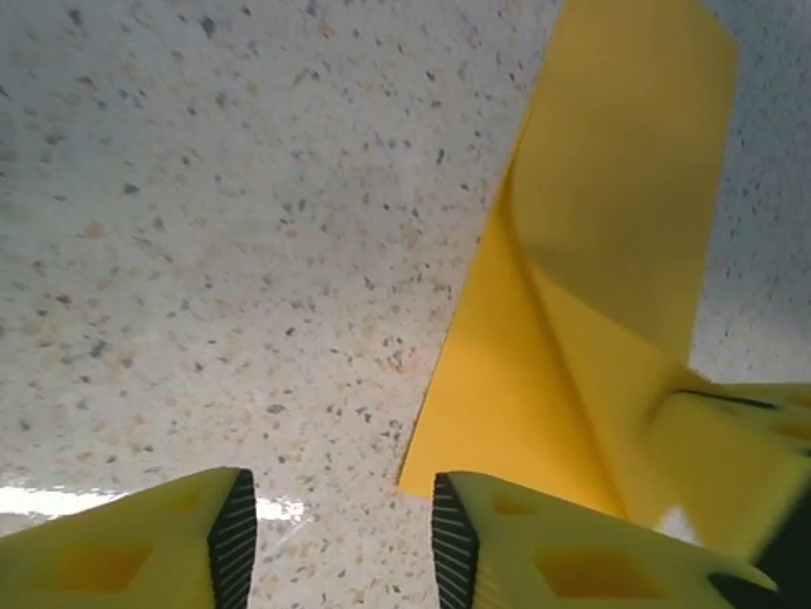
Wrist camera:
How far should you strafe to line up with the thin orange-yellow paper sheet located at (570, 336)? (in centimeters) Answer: right by 6.5 centimeters
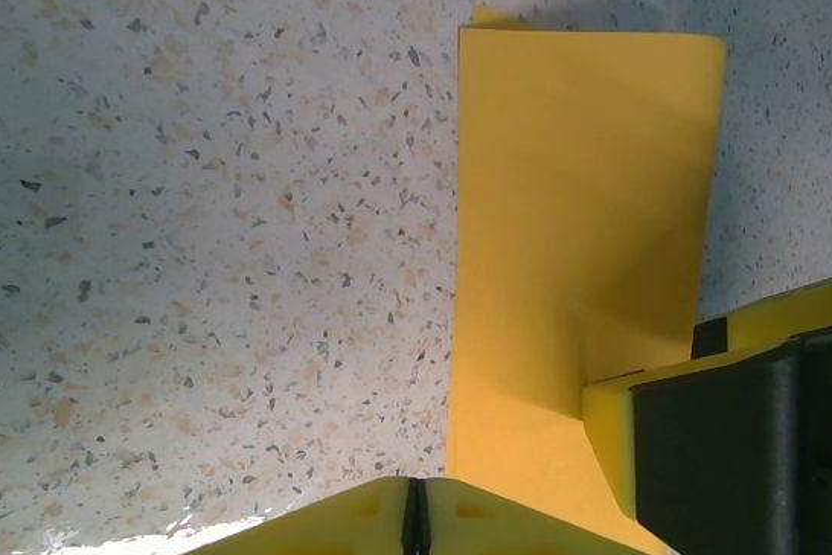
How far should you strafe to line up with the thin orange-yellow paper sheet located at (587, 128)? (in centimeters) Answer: right by 5.1 centimeters
